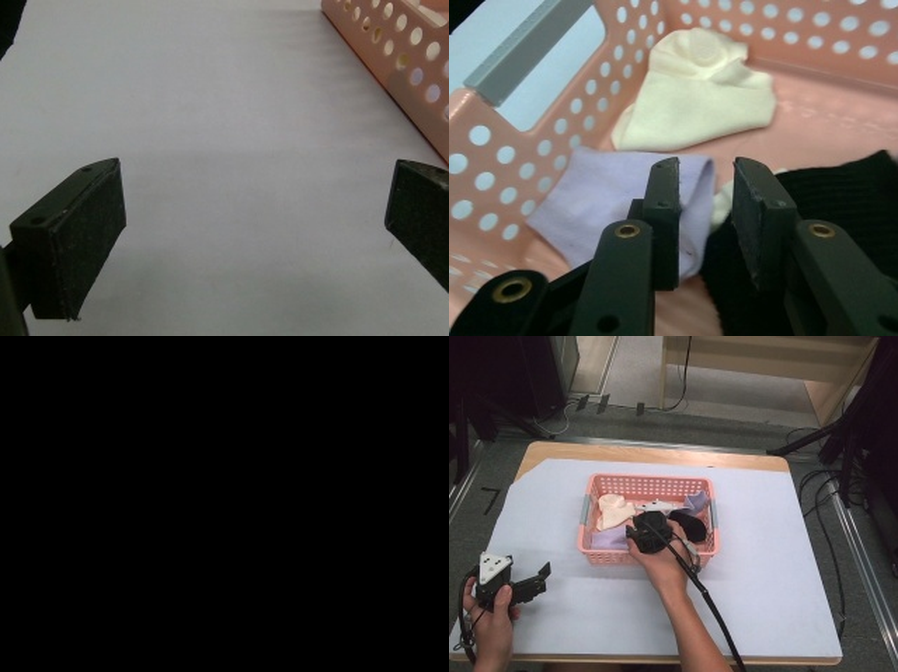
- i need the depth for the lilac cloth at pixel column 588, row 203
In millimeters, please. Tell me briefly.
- 164 mm, roughly.
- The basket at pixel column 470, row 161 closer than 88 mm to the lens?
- No
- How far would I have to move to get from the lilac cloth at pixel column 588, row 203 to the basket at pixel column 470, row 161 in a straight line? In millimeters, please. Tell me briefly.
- Just about 57 mm.
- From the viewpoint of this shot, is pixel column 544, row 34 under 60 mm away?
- No
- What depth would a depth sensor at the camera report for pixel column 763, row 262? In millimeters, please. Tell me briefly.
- Close to 77 mm.
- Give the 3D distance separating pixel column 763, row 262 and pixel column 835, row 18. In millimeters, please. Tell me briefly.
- Roughly 155 mm in a straight line.
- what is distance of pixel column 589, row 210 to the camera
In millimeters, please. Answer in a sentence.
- That's 161 mm.
